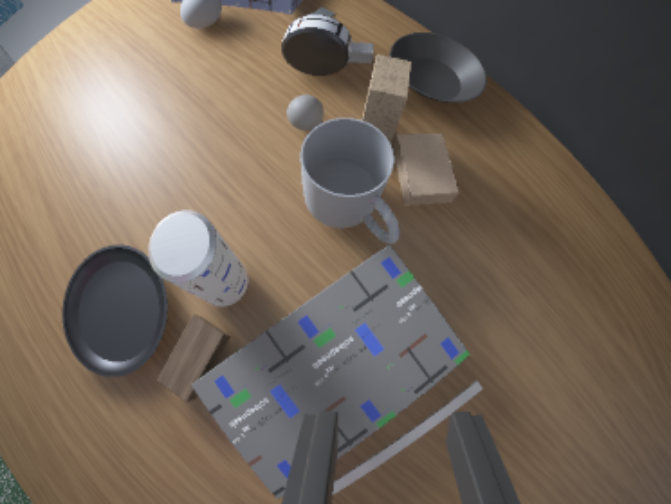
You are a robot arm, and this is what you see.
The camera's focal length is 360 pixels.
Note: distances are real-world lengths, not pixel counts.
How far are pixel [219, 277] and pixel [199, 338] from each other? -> Roughly 0.09 meters
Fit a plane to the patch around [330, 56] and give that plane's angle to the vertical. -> Roughly 0°
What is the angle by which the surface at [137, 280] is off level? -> Roughly 1°
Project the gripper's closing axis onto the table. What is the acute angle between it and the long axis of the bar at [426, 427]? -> Roughly 35°
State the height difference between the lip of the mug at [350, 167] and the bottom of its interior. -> Roughly 0.08 meters
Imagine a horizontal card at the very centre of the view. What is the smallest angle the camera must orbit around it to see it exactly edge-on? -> Roughly 74°
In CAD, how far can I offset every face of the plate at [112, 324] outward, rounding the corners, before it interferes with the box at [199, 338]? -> Roughly 0.02 meters
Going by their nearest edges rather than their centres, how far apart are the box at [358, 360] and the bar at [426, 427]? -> Roughly 0.03 meters
